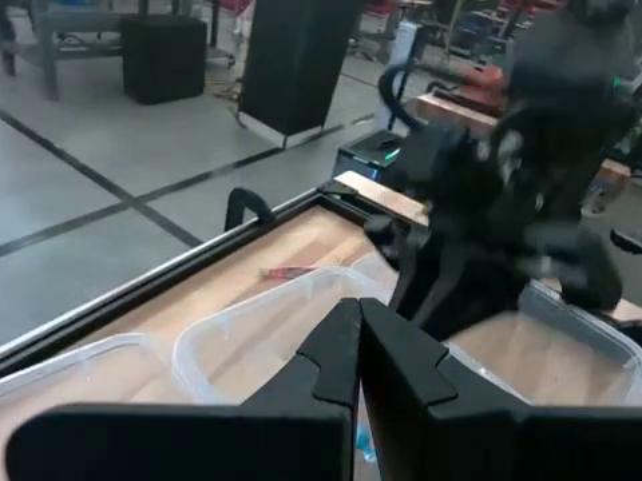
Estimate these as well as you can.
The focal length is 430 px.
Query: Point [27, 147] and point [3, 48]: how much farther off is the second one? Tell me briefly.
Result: 0.91 m, approximately.
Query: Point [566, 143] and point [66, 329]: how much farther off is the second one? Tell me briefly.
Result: 0.19 m, approximately.
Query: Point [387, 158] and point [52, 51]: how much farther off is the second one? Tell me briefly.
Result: 1.08 m, approximately.
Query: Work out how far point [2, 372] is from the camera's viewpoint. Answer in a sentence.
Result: That's 0.41 m.
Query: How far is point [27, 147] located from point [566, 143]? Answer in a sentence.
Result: I'd say 2.82 m.
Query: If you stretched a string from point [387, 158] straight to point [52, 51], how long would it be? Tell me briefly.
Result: Somewhere around 2.57 m.
